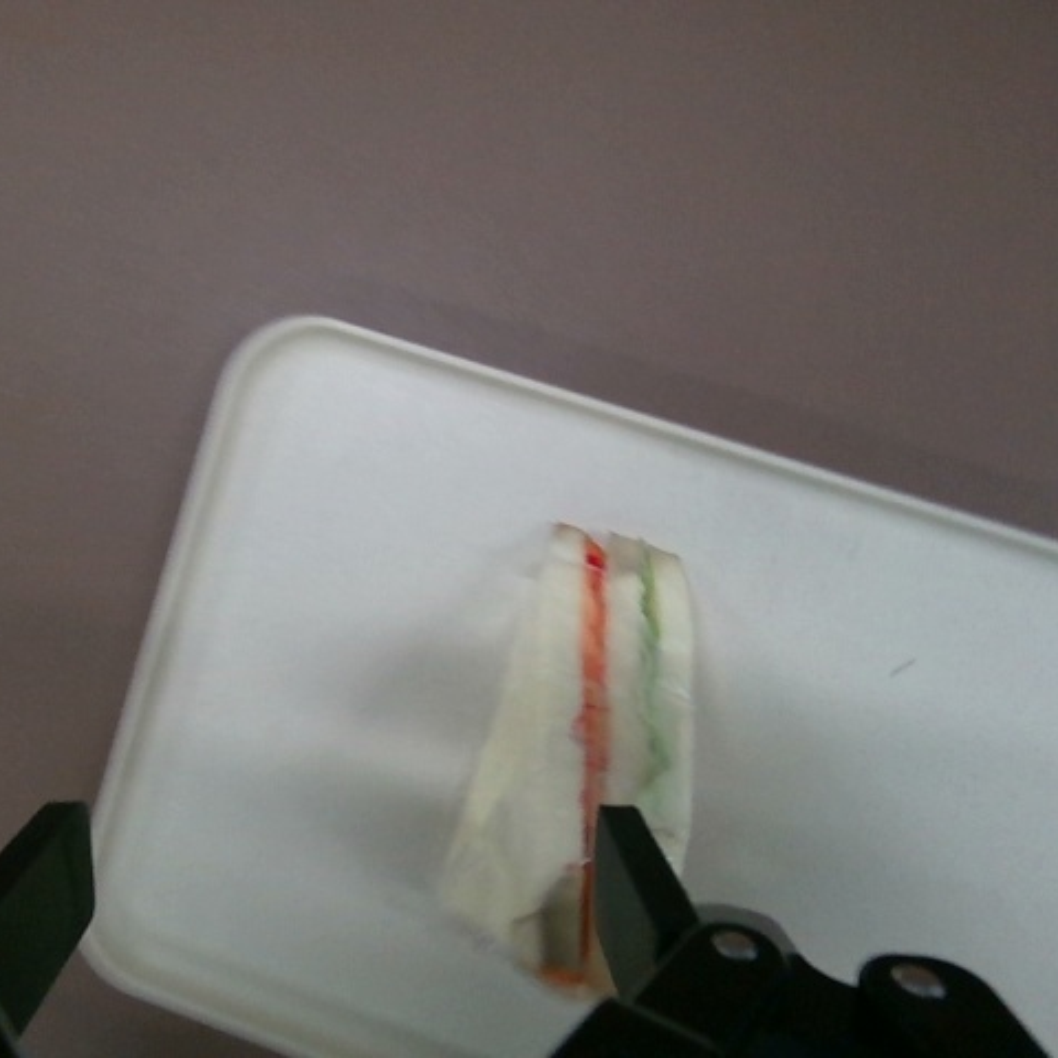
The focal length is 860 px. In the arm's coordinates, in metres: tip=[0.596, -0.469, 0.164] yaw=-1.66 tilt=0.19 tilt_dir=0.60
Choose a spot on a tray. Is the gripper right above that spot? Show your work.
Tray: pixel (904, 682)
Spot straight below the gripper: (431, 670)
Offset right in the picture ≈ 0.170 m
Offset up in the picture ≈ -0.003 m
Picture right, in the arm's axes = (cos(yaw), sin(yaw)) = (cos(-1.66), sin(-1.66)) = (-0.089, -0.996)
Picture up, in the arm's axes = (-sin(yaw), cos(yaw)) = (0.996, -0.089)
Move = offset right · picture right + offset up · picture up = 0.170 · (-0.089, -0.996) + (-0.003) · (0.996, -0.089) = (-0.018, -0.169) m
Goal = tip + move = (0.596, -0.469) + (-0.018, -0.169) = (0.578, -0.638) m
Distance to move = √((-0.018)² + (-0.169)²) = 0.170 m
Lined up (within 0.02 m)? 0.170 ≥ 0.02, so no
